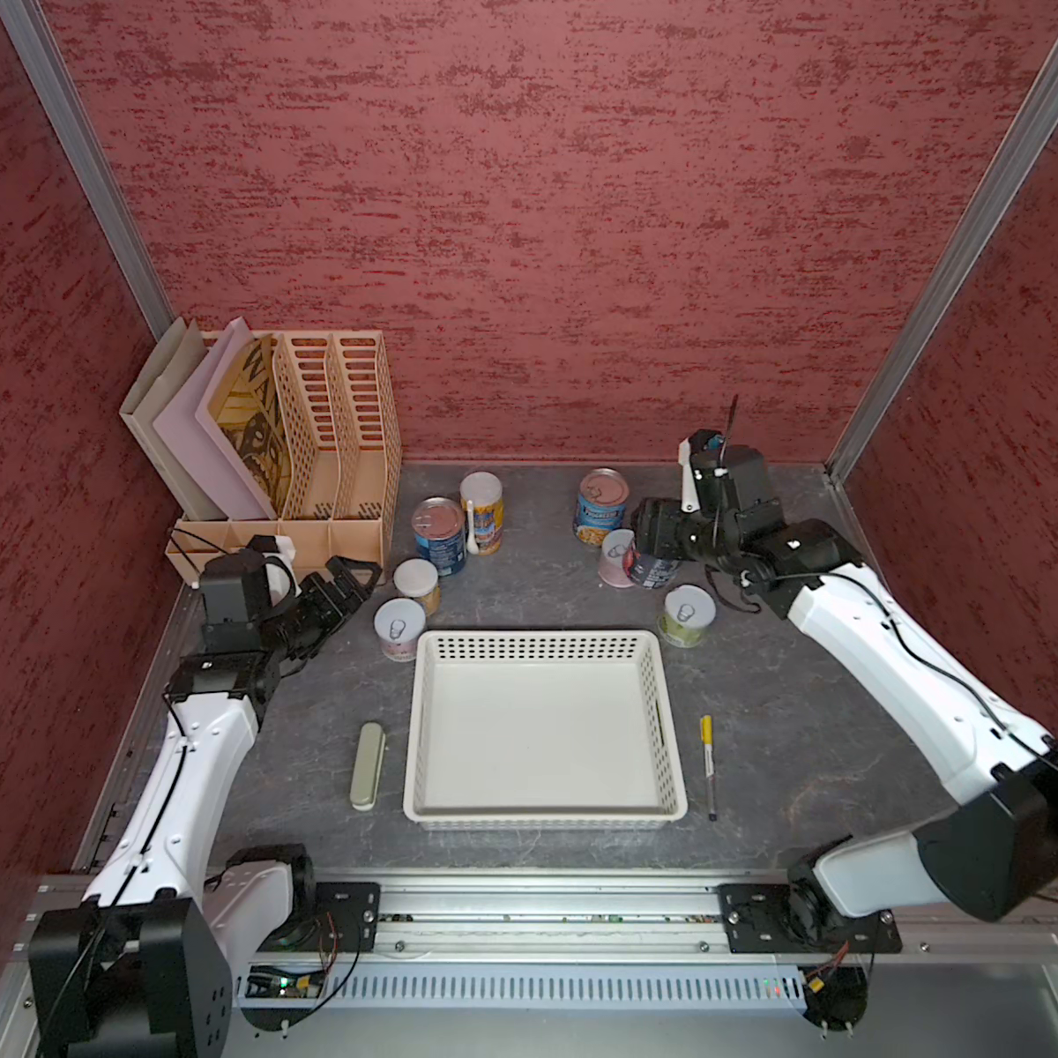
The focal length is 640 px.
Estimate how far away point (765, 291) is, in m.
0.987
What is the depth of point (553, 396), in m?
1.154
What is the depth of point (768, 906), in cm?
75.7
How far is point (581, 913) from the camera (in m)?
0.769
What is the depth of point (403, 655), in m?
0.947
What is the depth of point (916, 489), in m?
1.053
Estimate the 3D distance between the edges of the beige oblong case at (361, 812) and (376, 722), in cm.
11.1
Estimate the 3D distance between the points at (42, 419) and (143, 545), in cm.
27.4
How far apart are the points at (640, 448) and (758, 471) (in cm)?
65.7
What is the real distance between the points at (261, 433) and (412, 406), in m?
0.273
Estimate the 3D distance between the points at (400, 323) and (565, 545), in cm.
46.4
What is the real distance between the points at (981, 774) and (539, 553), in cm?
74.2
